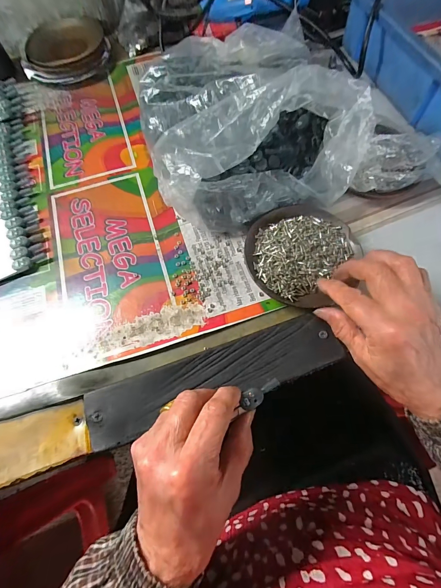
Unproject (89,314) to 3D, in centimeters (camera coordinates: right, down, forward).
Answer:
(-12.9, 2.0, 28.8)

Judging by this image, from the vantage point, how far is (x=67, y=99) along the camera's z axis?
1.396 feet

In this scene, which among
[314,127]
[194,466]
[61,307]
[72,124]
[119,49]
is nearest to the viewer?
[194,466]

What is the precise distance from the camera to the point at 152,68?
36.6cm

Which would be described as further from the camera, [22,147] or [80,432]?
[22,147]

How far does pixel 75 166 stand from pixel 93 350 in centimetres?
24.4

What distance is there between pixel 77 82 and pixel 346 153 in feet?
1.326

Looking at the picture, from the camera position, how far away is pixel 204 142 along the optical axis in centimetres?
33.4

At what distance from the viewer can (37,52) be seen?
0.443 meters

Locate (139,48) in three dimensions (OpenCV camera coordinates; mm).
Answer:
(-127, -382, 454)

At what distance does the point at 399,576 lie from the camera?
20.5 centimetres

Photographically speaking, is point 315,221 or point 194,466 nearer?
point 194,466

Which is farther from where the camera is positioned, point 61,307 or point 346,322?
point 61,307

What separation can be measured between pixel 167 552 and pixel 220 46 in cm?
51.0

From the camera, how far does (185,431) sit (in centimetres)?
18.7

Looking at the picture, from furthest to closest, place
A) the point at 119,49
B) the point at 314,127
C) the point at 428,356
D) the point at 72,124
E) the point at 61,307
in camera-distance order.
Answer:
the point at 119,49 → the point at 72,124 → the point at 314,127 → the point at 61,307 → the point at 428,356

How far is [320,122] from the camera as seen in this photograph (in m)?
0.354

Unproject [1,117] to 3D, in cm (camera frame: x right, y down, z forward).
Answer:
(-29.1, -23.4, 38.7)

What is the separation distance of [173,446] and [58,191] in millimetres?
327

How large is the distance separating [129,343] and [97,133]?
30.0 centimetres

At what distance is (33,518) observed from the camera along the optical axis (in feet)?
1.612

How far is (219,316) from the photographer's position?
28.2 centimetres

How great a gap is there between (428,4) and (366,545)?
72.9 centimetres
